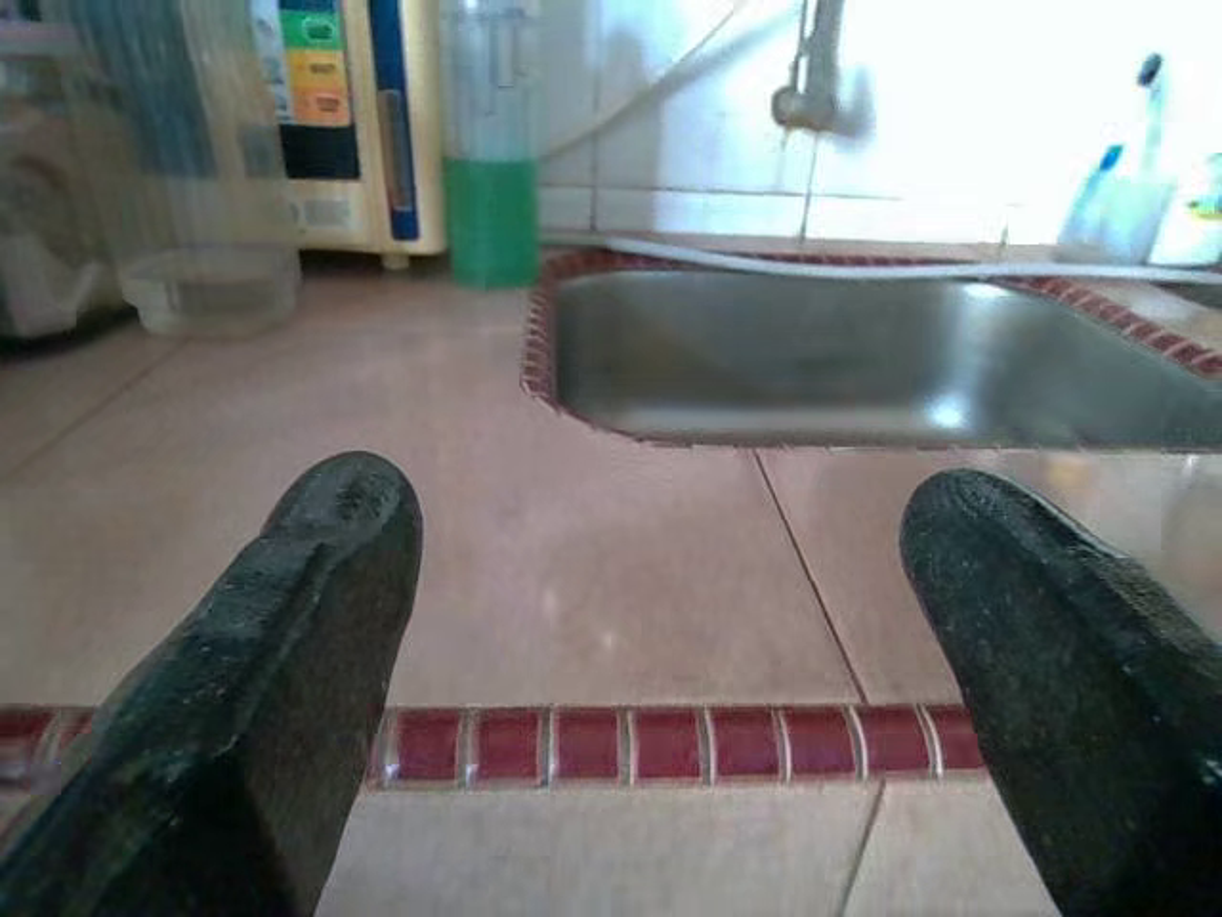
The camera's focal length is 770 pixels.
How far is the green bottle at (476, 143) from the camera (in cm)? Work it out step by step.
Physical size ≈ 5.3 cm
Edge pixels: (446, 144), (532, 143)
Size in the image = √((532 - 446)² + (144 - 143)²) = 86 px
Depth = focal length · physical size / size in the image = 770 · 5.3 / 86 = 47.5 cm
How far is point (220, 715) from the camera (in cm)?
5.7
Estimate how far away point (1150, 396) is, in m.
0.504
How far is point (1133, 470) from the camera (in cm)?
32.1
